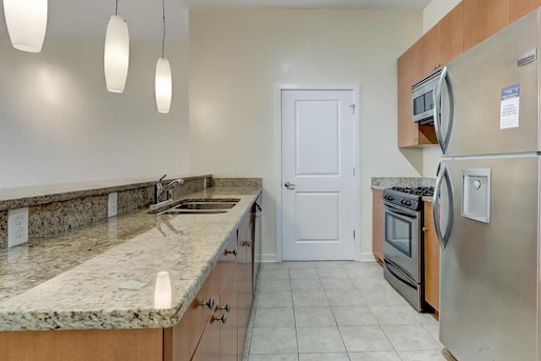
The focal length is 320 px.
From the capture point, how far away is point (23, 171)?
4947 millimetres

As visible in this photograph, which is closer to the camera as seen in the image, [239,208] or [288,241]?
[239,208]

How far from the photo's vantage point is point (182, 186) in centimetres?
285

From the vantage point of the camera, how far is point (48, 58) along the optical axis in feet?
16.0

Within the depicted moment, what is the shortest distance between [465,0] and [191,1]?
282cm

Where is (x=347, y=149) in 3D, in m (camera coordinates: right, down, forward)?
(0.93, -0.37, 3.84)

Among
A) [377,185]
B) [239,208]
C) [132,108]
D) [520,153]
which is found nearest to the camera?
[520,153]

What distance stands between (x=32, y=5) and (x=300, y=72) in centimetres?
291

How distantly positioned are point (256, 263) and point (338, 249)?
1254 millimetres

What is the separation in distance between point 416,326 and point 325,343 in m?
0.72

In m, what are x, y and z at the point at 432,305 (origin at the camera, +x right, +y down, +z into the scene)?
(1.23, 0.95, 2.45)

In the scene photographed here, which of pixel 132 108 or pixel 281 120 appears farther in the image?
pixel 132 108

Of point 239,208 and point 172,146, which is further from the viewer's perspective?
point 172,146

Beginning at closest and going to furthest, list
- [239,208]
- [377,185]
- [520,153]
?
[520,153], [239,208], [377,185]

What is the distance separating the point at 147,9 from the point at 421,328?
4.33m

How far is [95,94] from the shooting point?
16.1ft

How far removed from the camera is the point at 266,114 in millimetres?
3843

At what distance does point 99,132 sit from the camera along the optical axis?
4933 millimetres

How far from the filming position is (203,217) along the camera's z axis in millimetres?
1726

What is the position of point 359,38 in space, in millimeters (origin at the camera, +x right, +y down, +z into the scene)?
(1072, -1709, 3790)

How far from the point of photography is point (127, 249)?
3.54 feet

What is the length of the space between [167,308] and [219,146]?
11.0ft

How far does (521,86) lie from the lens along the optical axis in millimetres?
1310
